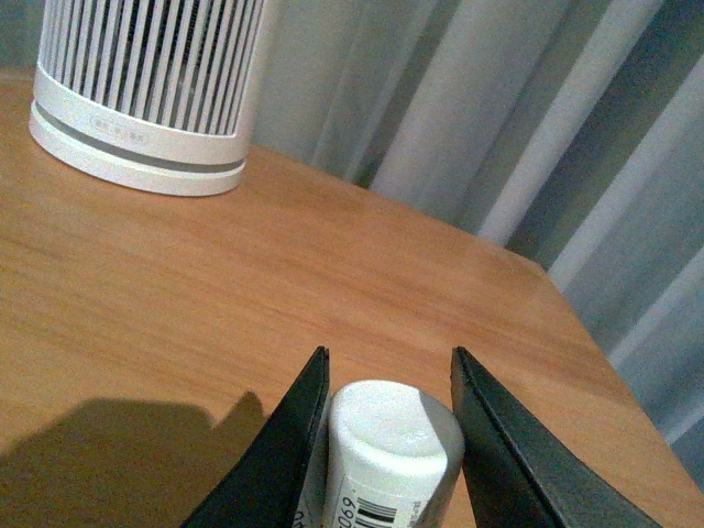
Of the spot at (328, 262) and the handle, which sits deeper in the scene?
I don't see a handle.
At which pixel can you see a medicine bottle, and how far away, in cm?
(391, 441), 8 centimetres
